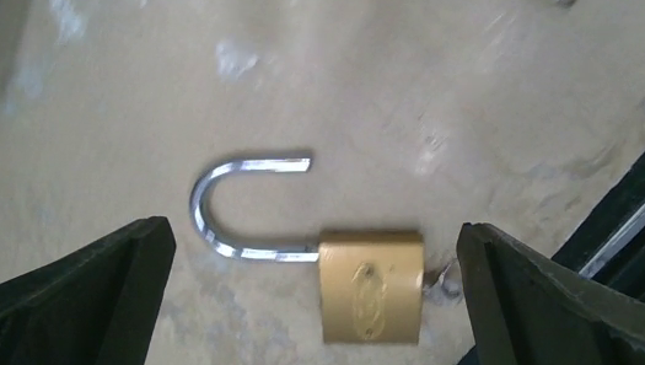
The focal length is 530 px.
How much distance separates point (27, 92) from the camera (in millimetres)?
235

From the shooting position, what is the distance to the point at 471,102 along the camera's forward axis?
0.223 meters

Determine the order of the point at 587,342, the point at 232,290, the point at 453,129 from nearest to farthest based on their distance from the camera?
the point at 587,342
the point at 453,129
the point at 232,290

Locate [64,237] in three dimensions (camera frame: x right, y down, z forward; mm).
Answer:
(-133, 28, 280)

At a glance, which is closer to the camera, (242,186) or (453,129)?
(453,129)

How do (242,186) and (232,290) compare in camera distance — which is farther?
(232,290)

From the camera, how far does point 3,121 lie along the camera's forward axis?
0.801 ft

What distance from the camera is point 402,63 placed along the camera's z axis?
0.216 meters

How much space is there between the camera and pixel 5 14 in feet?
0.708

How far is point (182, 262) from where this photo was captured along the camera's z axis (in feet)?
0.930

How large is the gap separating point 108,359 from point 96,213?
0.173 meters

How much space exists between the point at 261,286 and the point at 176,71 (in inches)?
4.92

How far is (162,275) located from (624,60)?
0.633ft

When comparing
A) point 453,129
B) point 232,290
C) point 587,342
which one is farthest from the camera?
point 232,290

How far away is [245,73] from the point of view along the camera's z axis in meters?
0.223

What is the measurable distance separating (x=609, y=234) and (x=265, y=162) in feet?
0.559

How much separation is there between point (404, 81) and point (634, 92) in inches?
3.83

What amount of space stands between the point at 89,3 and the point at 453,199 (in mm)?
180

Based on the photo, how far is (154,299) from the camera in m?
0.140

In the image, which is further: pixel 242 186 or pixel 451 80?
pixel 242 186

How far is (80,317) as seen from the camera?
0.099 meters

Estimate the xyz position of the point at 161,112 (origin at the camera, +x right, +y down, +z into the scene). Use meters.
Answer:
(-0.071, -0.031, 0.236)

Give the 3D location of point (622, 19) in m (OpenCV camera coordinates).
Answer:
(0.118, -0.064, 0.200)
